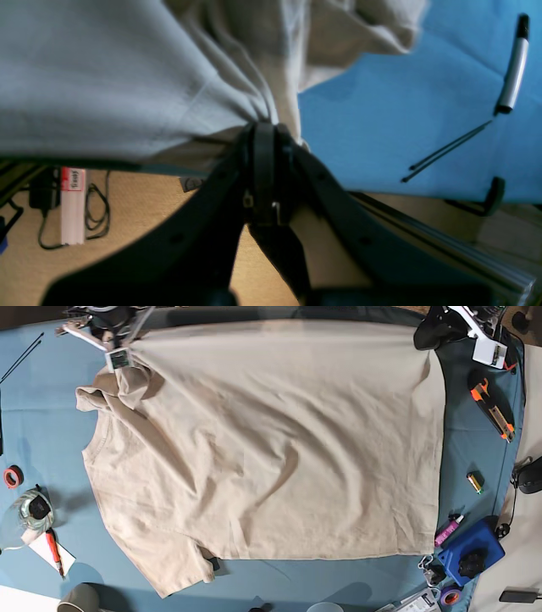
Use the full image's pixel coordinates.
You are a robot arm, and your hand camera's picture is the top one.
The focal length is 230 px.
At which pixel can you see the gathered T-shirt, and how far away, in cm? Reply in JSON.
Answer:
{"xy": [105, 72], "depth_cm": 12.0}

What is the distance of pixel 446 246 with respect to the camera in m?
0.483

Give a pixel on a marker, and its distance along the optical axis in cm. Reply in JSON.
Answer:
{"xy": [512, 72], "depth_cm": 30.0}

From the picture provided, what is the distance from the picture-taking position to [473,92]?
283 millimetres

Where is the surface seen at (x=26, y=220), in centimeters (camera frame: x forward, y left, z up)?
(71.1, 76.8, -20.7)

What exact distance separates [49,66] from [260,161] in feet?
0.398

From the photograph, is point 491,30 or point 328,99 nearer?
point 328,99

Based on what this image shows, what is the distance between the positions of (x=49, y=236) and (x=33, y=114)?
0.922 metres

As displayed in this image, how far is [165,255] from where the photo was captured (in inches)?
2.01

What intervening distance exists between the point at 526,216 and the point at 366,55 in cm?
217.3

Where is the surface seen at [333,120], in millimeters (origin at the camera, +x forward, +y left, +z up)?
(201, -53, 28)

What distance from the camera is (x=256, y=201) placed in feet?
0.317

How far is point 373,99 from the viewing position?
216mm

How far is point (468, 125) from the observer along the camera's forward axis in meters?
0.294

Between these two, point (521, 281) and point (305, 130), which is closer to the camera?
point (305, 130)

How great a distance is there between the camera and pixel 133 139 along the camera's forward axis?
5.07 inches

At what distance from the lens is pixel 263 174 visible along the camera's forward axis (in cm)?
9.5

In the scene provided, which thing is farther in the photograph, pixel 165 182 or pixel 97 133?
pixel 165 182

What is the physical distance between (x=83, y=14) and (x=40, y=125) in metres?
0.062
